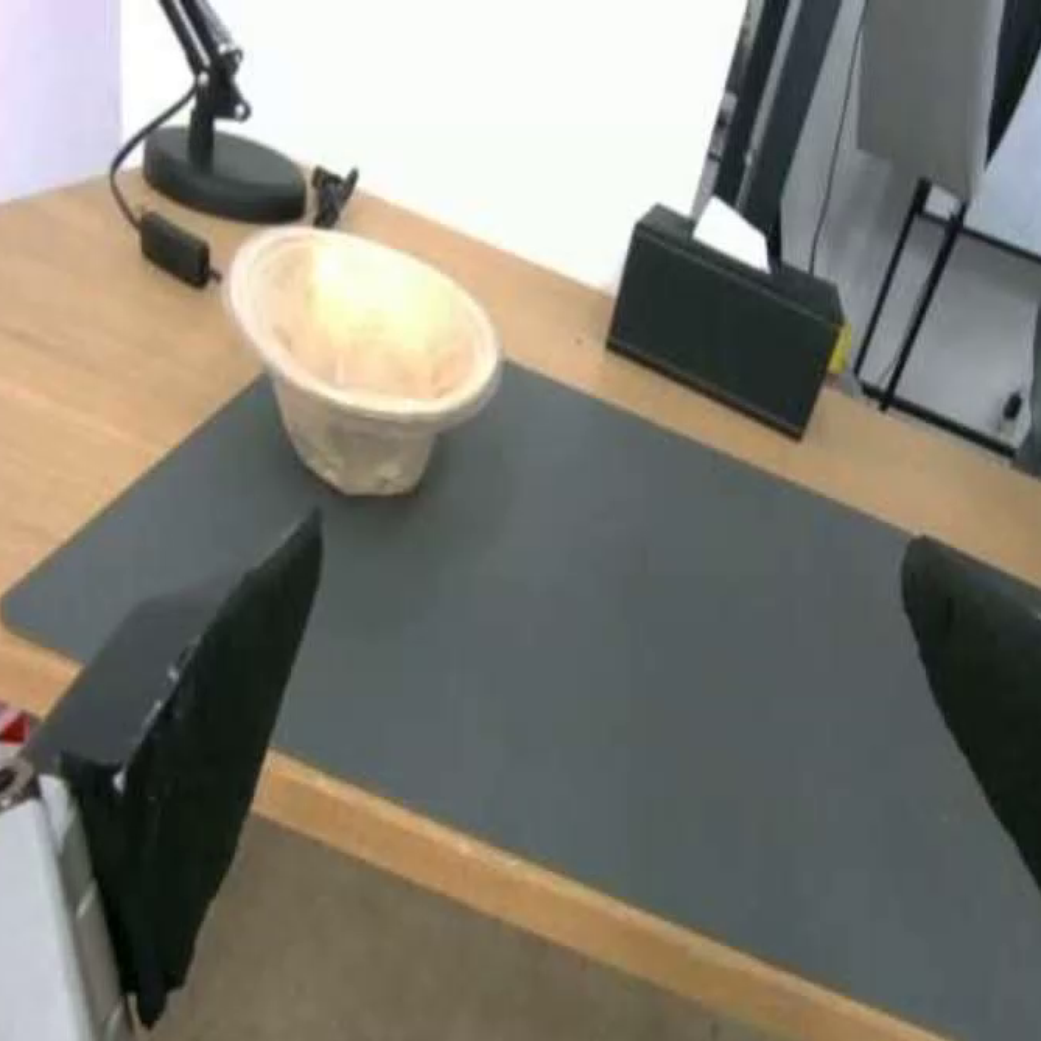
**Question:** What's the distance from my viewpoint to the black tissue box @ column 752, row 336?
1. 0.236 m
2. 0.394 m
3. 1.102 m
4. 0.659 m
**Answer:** 4.

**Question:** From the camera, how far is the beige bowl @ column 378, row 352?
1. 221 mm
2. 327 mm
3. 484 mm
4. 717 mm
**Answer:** 3.

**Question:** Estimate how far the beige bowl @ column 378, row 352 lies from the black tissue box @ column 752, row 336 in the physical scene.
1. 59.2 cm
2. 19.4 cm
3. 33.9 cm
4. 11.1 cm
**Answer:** 3.

